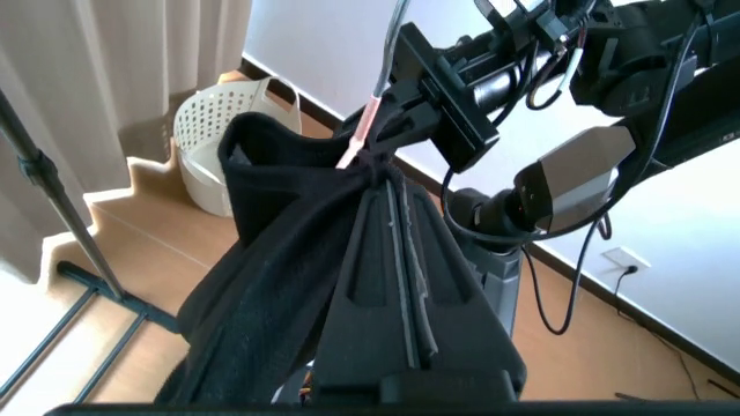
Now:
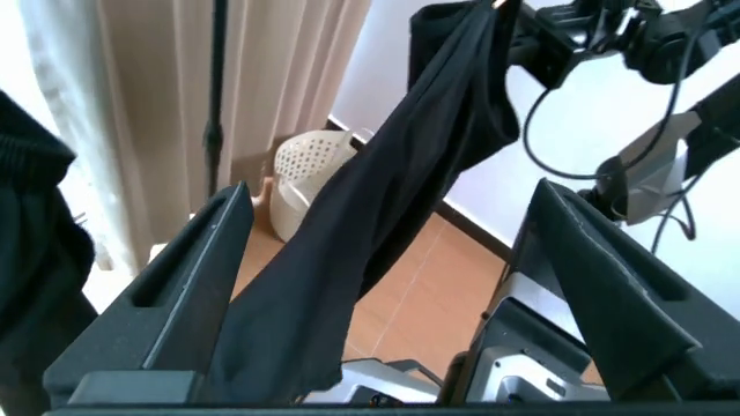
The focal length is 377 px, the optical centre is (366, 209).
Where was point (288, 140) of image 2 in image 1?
[189, 98]
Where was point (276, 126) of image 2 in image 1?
[169, 85]
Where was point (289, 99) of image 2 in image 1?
[177, 52]
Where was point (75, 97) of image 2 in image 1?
out of view
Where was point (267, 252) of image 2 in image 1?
[187, 225]
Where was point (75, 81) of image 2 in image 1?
out of view
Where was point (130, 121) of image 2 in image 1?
out of view
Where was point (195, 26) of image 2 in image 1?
out of view
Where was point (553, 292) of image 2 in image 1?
hidden
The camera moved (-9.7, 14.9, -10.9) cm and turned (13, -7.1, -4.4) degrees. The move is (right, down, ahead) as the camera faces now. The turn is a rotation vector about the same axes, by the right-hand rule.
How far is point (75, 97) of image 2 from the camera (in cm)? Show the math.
Same point in image 1: out of view, so can't triangulate
Depth by eye ~ 63.7 cm
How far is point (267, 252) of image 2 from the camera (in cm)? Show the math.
Same point in image 1: (187, 225)
Lens distortion: small
Corrected for the turn = (187, 225) rotated by (-13, 7.1, 4.4) degrees = (233, 298)
Parallax in y = 298 - 252 = 46 px
Pixels from centre = 298 - 209 = 89 px
Depth = (focal length * move down - pixels from centre * move ahead) / parallax = (377 * 14.9 - 89 * (-10.9)) / 46 = (5617.3 - (-970.1)) / 46 = 6587.4 / 46 = 143.2 cm
